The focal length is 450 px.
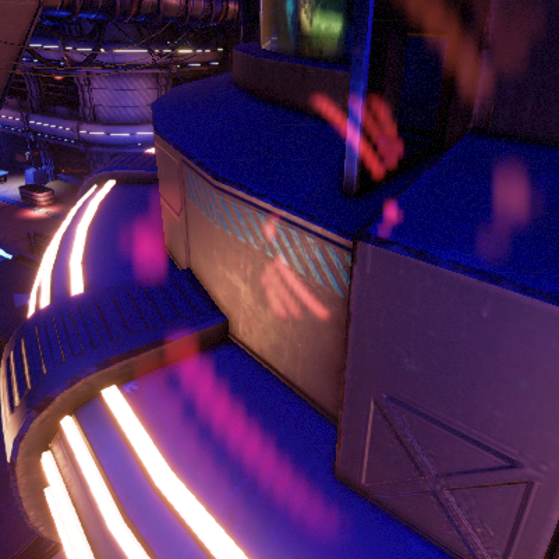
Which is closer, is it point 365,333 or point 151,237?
point 365,333

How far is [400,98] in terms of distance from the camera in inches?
54.6

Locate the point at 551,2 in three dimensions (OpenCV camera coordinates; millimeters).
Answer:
(658, -670, 943)

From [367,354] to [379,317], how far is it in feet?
0.38

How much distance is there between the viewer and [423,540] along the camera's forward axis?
117 centimetres

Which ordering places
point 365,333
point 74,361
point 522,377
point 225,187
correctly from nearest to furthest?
point 522,377
point 365,333
point 225,187
point 74,361

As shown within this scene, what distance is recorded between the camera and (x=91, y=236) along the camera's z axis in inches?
105

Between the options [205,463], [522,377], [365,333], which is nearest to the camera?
[522,377]

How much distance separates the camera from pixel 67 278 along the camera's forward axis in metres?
2.29

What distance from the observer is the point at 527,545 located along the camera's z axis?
97 centimetres

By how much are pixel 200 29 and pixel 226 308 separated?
22.6 meters

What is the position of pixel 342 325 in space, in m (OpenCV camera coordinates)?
(0.18, 0.12, 1.28)

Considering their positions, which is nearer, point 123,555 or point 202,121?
point 123,555

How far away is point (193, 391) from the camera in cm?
162

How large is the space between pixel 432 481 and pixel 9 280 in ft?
76.6

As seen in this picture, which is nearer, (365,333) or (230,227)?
(365,333)

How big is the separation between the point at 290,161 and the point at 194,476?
1.01 m

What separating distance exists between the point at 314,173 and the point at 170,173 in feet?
2.93

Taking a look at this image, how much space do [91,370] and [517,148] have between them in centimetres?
148

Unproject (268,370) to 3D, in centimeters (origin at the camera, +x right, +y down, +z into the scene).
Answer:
(-3, 32, 170)

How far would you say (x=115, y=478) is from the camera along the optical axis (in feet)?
4.53

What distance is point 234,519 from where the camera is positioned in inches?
48.8

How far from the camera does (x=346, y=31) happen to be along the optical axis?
71.1 inches
